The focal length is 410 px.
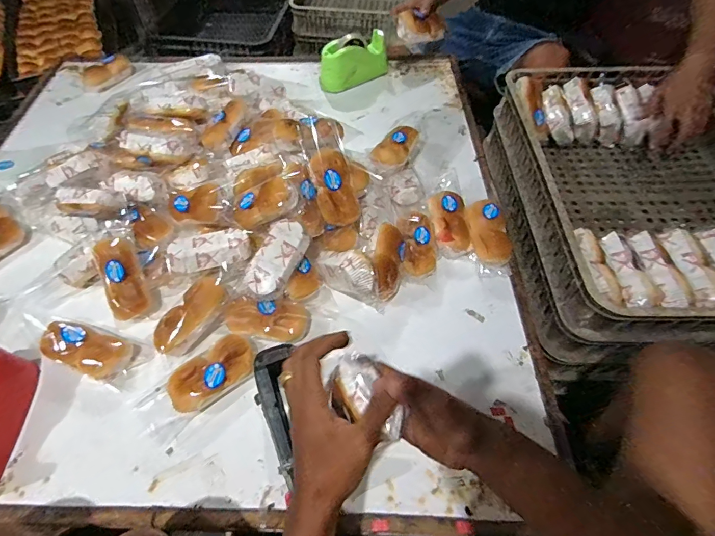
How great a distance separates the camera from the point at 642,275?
615 mm

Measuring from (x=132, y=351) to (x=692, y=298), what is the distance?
2.796 ft

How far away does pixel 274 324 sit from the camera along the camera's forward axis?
0.658 metres

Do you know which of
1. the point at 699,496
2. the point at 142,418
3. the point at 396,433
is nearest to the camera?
the point at 396,433

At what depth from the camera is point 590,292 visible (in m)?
0.590

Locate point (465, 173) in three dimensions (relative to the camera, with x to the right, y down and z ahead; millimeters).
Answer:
(233, -207, 908)

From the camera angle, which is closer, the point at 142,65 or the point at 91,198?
the point at 91,198

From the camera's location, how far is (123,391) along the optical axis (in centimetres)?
62.5

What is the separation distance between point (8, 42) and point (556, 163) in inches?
74.00

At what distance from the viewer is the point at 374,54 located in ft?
3.590

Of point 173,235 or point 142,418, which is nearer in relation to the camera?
point 142,418

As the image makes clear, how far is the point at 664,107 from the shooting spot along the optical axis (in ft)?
2.703

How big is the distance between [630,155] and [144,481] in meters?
1.028

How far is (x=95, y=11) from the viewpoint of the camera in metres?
1.541

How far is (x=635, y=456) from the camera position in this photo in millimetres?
462

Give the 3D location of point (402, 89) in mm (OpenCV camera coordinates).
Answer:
(121, -493, 1133)

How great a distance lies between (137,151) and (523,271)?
788 millimetres

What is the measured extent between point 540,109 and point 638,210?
0.885ft

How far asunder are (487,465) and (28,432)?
26.24 inches

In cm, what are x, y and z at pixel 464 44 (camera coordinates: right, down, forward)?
(29.7, -62.7, 116.1)

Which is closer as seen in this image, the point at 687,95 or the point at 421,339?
the point at 421,339

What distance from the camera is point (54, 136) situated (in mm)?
977

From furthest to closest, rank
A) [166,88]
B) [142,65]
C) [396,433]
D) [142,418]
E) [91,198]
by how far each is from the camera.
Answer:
[142,65], [166,88], [91,198], [142,418], [396,433]
